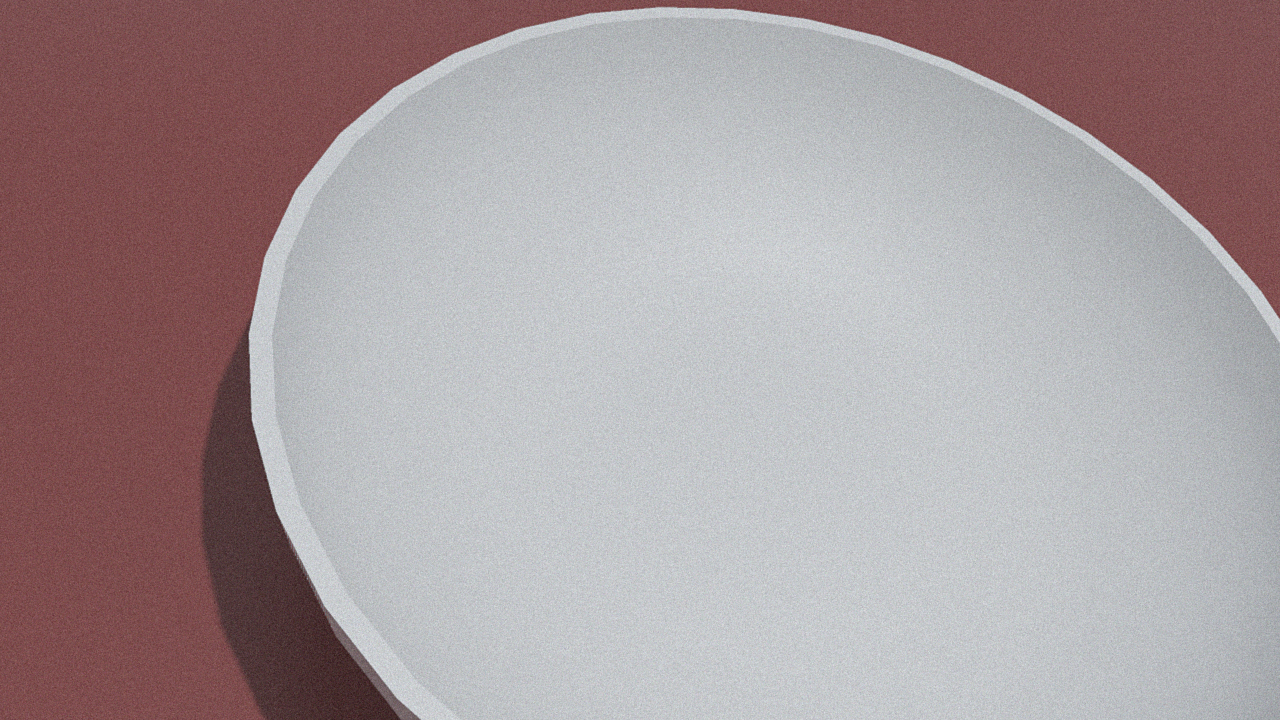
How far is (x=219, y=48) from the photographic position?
0.911 ft

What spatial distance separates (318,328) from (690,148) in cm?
8.9

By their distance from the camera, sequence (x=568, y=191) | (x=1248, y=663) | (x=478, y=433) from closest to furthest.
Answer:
(x=1248, y=663) < (x=478, y=433) < (x=568, y=191)

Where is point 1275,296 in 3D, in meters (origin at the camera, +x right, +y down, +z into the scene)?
(0.144, -0.014, 0.290)

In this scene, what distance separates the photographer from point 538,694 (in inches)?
7.30

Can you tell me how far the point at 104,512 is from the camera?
0.203 metres

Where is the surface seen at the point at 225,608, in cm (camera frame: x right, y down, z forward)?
(-6.4, 3.8, 19.6)

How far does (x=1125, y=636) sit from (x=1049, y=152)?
0.299 feet

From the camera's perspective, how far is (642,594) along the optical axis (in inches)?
8.13

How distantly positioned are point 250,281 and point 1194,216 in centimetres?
21.5

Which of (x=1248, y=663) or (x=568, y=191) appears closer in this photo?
(x=1248, y=663)

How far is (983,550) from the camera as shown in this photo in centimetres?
22.4

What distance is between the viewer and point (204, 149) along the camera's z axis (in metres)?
0.258

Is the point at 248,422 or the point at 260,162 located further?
the point at 260,162

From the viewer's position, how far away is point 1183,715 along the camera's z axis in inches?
7.36

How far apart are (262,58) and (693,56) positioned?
99 mm

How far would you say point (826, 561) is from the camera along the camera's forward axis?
21.7 centimetres

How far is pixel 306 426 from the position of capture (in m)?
0.183

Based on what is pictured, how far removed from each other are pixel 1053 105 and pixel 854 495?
14.5 centimetres

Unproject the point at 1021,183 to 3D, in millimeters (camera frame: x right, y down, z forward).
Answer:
(73, -34, 246)

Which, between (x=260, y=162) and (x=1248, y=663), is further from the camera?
(x=260, y=162)

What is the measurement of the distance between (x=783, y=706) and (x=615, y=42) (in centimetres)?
12.2

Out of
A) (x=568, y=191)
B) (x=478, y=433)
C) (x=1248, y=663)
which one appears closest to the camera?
(x=1248, y=663)
